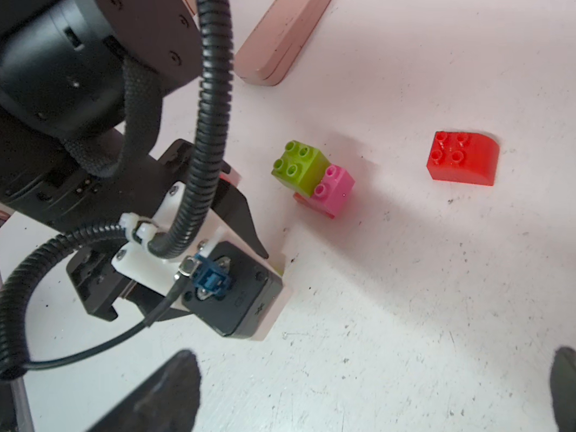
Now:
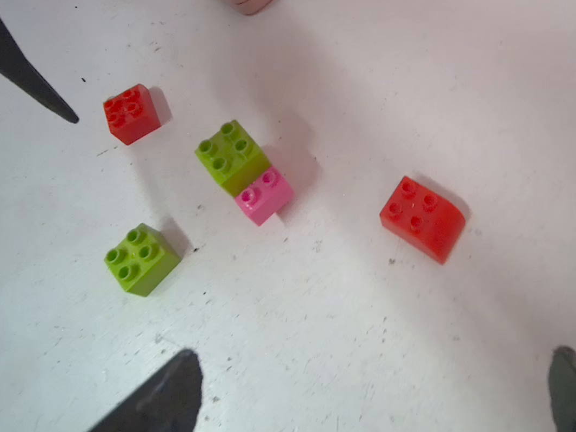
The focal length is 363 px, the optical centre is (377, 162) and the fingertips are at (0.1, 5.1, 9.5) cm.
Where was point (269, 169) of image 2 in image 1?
[330, 165]
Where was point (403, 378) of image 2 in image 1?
[493, 280]
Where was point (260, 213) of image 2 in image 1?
[333, 200]
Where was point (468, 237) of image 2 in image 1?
[506, 157]
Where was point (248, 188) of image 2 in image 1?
[319, 184]
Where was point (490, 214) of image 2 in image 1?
[517, 133]
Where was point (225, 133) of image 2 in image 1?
[289, 149]
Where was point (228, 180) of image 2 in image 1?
[302, 180]
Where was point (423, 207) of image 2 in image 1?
[459, 144]
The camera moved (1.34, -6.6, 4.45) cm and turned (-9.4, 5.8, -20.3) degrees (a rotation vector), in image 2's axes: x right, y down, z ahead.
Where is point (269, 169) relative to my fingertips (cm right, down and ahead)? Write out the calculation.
In image 1: (330, 165)
Lens distortion: small
Corrected for the turn = (330, 165) rotated by (9.4, -5.8, 20.3) degrees = (304, 82)
Parallax in y = 82 - 169 = -87 px
Pixels from centre = 82 - 162 = -80 px
Depth = (focal length · move down - pixels from centre · move ahead) / parallax = (363 · (-6.6) - (-80) · 4.45) / (-87) = (-2395.8 - (-356)) / (-87) = -2039.8 / (-87) = 23.4 cm
Right of the camera = (x - centre x) · depth / focal length = (269 - 377) · 23.4 / 363 = -7.0 cm
Down from the camera = (y - centre y) · depth / focal length = (169 - 162) · 23.4 / 363 = 0.5 cm
Offset = (right, down, depth) - fingertips = (-7.0, 0.5, 23.4) - (0.1, 5.1, 9.5) = (-7.1, -4.6, 13.9) cm
Between the fingers? no
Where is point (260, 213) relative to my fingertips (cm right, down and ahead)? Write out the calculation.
In image 1: (333, 200)
Lens distortion: small
Corrected for the turn = (333, 200) rotated by (9.4, -5.8, 20.3) degrees = (296, 117)
Parallax in y = 117 - 213 = -96 px
Pixels from centre = 117 - 162 = -45 px
Depth = (focal length · move down - pixels from centre · move ahead) / parallax = (363 · (-6.6) - (-45) · 4.45) / (-96) = (-2395.8 - (-200.25)) / (-96) = -2195.55 / (-96) = 22.9 cm
Right of the camera ≈ -7.4 cm
Down from the camera ≈ 3.0 cm
Offset = (right, down, depth) - fingertips = (-7.4, 3.0, 22.9) - (0.1, 5.1, 9.5) = (-7.5, -2.1, 13.4) cm
Between the fingers? no
